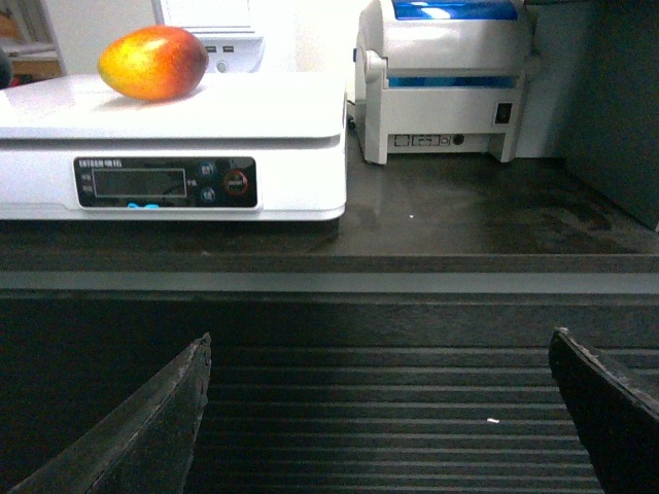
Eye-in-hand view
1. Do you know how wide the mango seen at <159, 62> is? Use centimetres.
About 6.5 cm
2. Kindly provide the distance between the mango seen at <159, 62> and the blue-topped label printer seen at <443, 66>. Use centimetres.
About 27.0 cm
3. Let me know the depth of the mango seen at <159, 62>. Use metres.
About 0.332 m
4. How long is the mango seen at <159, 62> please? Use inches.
About 3.6 in
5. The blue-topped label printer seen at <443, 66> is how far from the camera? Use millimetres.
About 424 mm
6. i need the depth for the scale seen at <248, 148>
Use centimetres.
About 29.2 cm
